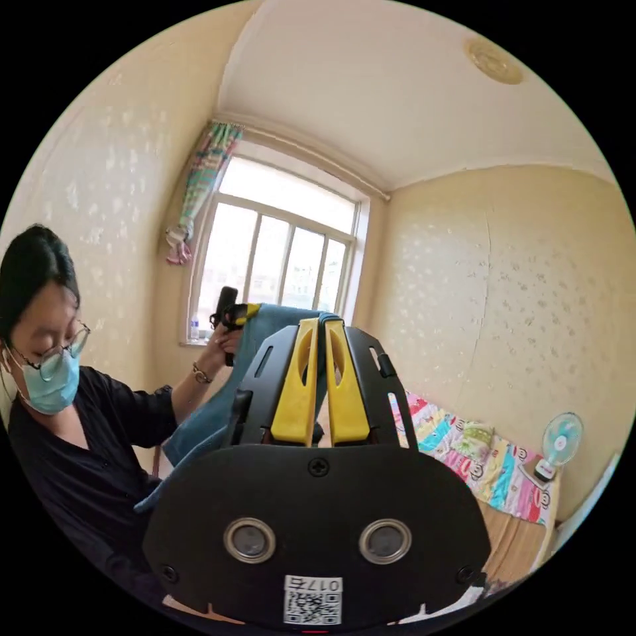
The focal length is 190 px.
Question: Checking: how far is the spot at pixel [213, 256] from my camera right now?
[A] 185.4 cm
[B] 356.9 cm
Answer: A

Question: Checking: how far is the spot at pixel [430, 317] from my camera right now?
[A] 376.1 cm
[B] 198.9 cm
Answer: B

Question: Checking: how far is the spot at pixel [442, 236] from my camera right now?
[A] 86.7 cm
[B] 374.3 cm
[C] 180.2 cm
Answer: C

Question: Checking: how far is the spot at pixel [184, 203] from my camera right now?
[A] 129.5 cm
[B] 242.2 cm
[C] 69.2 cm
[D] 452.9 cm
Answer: A

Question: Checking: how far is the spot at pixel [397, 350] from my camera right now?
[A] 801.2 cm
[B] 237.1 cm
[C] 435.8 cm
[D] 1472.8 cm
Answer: B

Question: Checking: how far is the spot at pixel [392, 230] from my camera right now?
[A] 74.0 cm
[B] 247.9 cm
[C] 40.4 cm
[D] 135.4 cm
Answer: B

